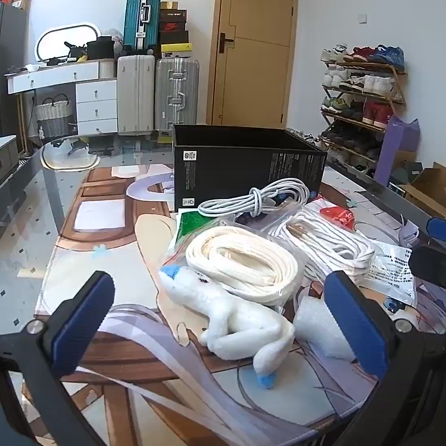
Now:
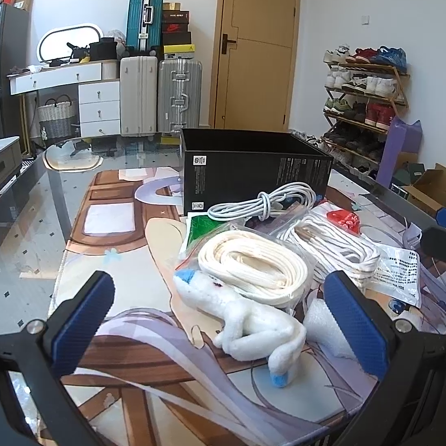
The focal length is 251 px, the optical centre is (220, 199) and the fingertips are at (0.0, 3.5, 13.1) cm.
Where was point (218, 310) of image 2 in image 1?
[203, 306]
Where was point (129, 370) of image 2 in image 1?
[114, 367]
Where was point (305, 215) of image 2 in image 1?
[298, 211]
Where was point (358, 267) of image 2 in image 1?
[351, 264]
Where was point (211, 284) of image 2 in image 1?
[197, 280]
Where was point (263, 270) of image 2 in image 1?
[252, 266]
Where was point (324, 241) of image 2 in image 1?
[316, 238]
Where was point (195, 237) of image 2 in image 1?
[184, 232]
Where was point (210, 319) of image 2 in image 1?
[196, 316]
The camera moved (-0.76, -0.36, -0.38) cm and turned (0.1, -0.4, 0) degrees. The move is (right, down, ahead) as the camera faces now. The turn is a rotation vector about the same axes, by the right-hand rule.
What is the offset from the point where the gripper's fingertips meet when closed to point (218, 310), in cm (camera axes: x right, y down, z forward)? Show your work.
Same point in image 1: (203, 306)
Lens distortion: too large to triangulate
Depth by eye ≈ 13.9 cm
Right of the camera ≈ -0.1 cm
Down from the camera ≈ 6.6 cm
Offset = (right, down, depth) − fingertips = (-0.1, 6.6, 13.9) − (0.0, 3.5, 13.1) = (-0.1, 3.1, 0.8) cm
Is that point where the fingertips would close? no
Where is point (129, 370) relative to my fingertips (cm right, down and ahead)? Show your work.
Same point in image 1: (114, 367)
Lens distortion: too large to triangulate
Depth by eye ≈ 11.3 cm
Right of the camera ≈ -5.2 cm
Down from the camera ≈ 9.8 cm
Offset = (right, down, depth) − fingertips = (-5.2, 9.8, 11.3) − (0.0, 3.5, 13.1) = (-5.2, 6.3, -1.8) cm
Is that point where the fingertips would close? no
